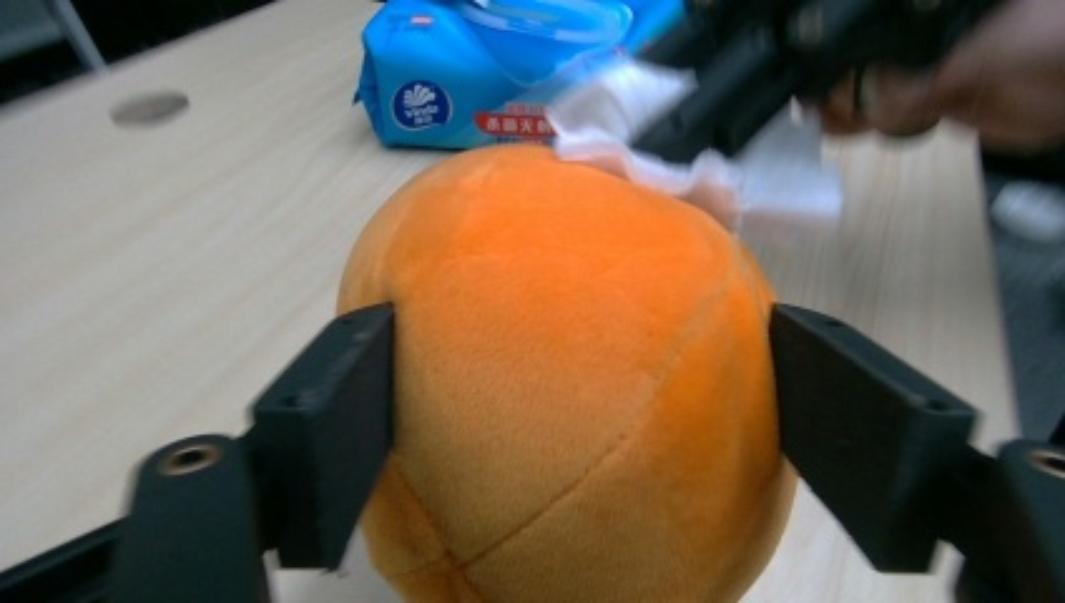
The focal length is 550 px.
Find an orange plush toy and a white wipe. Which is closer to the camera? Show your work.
Orange plush toy: pixel (586, 483), depth ≈ 7.2 cm
White wipe: pixel (767, 192), depth ≈ 13.6 cm
Depths: 7.2 < 13.6
Closer: orange plush toy
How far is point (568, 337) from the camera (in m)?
0.078
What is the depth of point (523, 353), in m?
0.078
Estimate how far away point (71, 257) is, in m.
0.268
